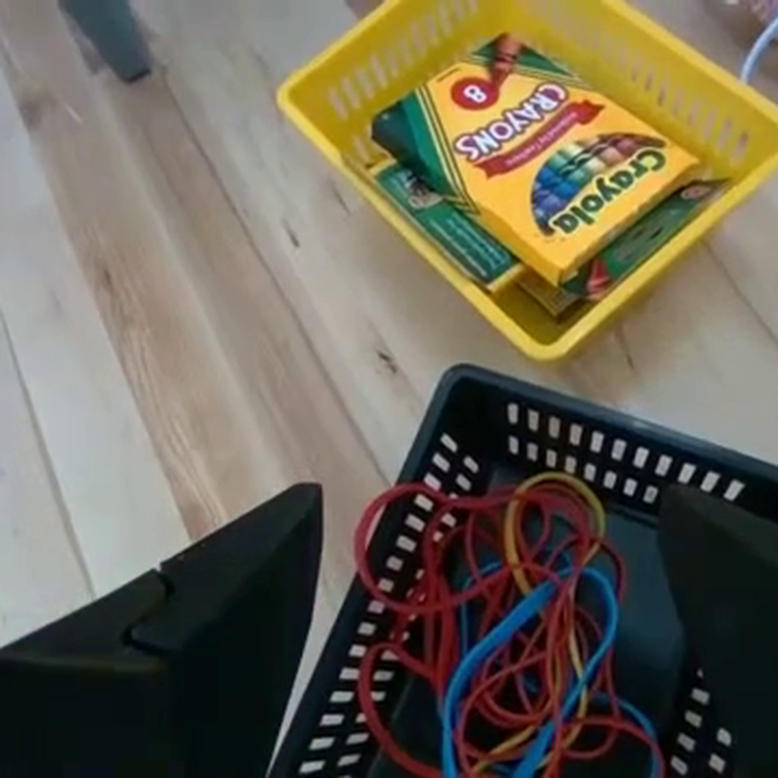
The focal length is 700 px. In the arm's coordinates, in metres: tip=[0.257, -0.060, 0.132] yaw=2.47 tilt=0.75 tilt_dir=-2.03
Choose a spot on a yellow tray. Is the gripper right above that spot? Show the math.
Yellow tray: pixel (629, 57)
Going straight down, the gripper lands at: (534, 590)
Error right in the image ≈ 0.046 m
Error up in the image ≈ 0.186 m
Image right, in the arm's axes = (cos(yaw), sin(yaw)) = (cos(2.47), sin(2.47)) = (-0.783, 0.622)
Image up, in the arm's axes = (-sin(yaw), cos(yaw)) = (-0.622, -0.783)
Move = error right × image right + error up × image up = 0.046 × (-0.783, 0.622) + 0.186 × (-0.622, -0.783) = (-0.152, -0.117) m
New position = tip + move = (0.257, -0.060) + (-0.152, -0.117) = (0.105, -0.177) m
Distance to move = √((-0.152)² + (-0.117)²) = 0.192 m
Lined up (within 0.02 m)? 0.192 ≥ 0.02, so no
